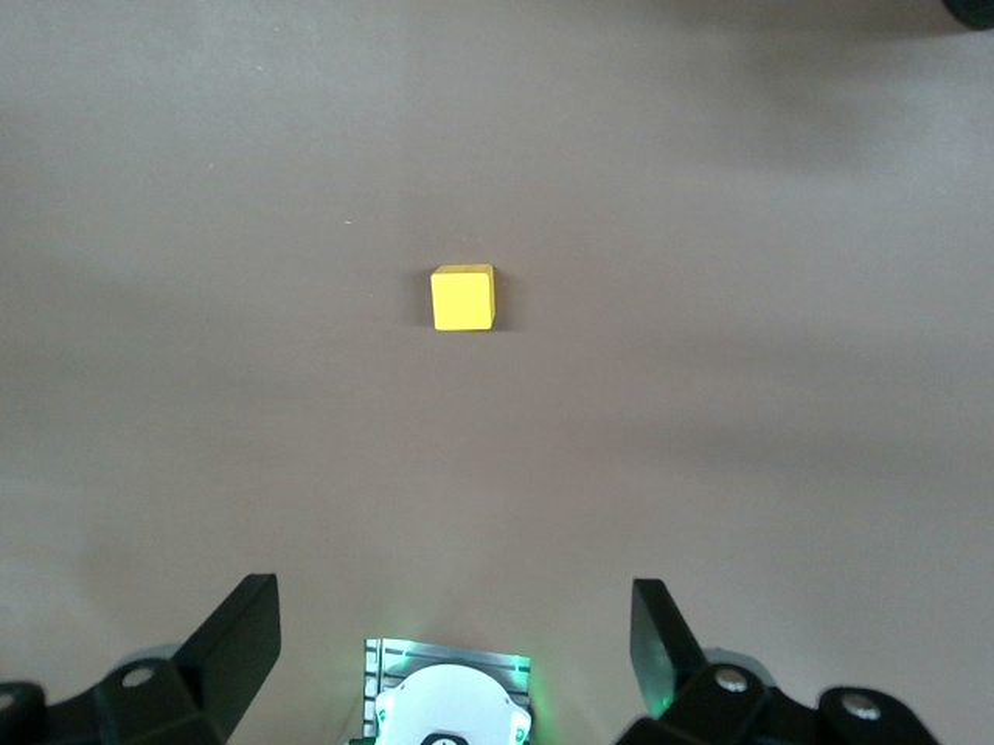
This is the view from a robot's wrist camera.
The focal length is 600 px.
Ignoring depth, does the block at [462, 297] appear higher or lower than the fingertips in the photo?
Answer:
Higher.
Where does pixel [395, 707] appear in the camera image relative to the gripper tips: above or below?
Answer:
Below.
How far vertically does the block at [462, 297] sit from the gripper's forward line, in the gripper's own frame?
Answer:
Up by 85 millimeters.
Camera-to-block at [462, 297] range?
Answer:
516 millimeters.
